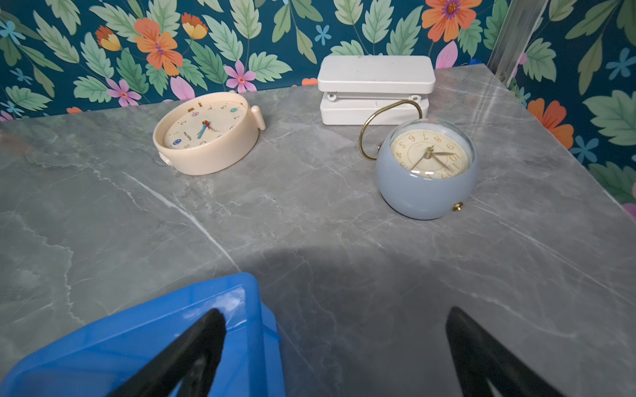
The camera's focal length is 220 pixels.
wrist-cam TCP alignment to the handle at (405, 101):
7.5 cm to the right; 6.2 cm up.
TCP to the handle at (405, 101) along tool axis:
17.5 cm.
